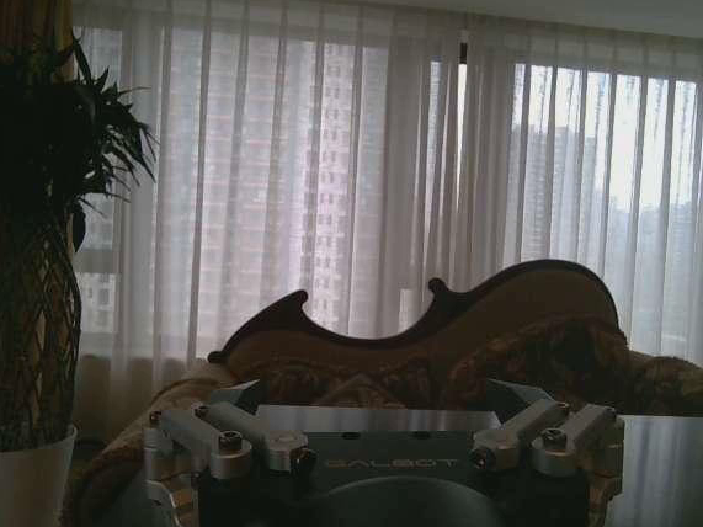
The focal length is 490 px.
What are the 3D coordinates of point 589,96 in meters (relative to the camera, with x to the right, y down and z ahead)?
(1.300, -0.912, 2.673)

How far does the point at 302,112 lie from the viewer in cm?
247.5

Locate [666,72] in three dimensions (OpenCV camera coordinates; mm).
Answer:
(1748, -1061, 2709)

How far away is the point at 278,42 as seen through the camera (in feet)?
8.072

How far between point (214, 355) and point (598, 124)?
2337 mm

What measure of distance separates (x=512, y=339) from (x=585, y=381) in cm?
28.3

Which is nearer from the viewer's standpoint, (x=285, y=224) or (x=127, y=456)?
(x=127, y=456)

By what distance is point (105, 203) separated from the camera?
2.369m

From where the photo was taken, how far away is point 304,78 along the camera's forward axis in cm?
247.6

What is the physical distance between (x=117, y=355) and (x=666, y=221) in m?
3.022

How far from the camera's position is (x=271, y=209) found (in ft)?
8.063

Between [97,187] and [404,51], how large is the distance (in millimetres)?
1643

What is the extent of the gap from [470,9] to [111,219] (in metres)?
2.023

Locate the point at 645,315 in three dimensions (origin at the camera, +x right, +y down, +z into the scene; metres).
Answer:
(1.640, 0.293, 2.686)

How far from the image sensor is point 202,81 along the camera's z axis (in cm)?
241.2

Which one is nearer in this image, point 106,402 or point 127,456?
point 127,456

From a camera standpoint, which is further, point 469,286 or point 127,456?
point 469,286

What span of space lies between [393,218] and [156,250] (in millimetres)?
1196

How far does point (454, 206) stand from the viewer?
8.478 feet

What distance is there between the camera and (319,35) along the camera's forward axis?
248.5 cm

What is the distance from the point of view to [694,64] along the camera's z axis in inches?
107.24
